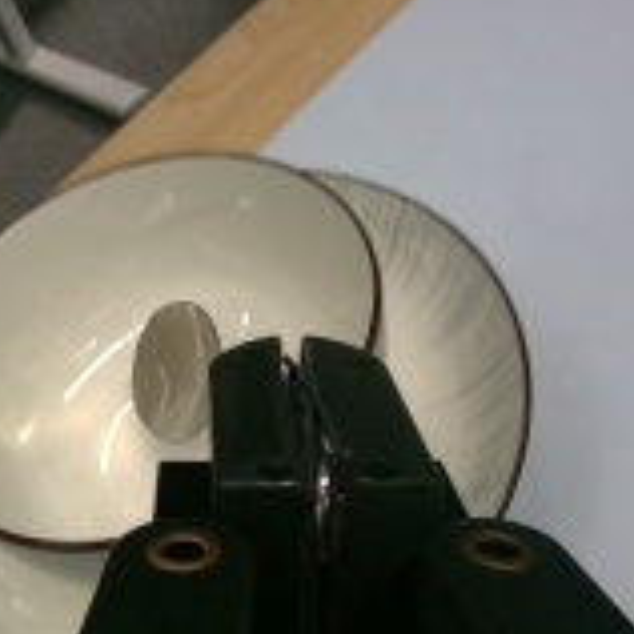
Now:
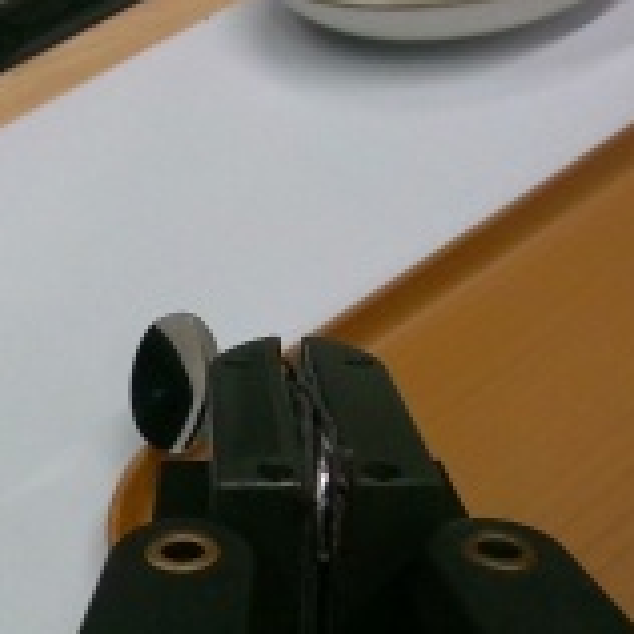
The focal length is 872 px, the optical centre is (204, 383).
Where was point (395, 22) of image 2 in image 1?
out of view
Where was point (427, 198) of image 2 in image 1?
out of view
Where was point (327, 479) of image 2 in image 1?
on the gripper
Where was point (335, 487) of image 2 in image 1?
on the gripper
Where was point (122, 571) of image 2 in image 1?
on the gripper
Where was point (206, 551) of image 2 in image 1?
on the gripper
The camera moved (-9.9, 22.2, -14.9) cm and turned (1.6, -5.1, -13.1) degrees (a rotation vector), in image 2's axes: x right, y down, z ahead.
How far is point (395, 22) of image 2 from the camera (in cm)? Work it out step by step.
Match in image 1: out of view, so can't triangulate
Estimated depth ≈ 34.2 cm
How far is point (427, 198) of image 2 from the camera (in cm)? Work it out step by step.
Match in image 1: out of view, so can't triangulate
Estimated depth ≈ 30.5 cm
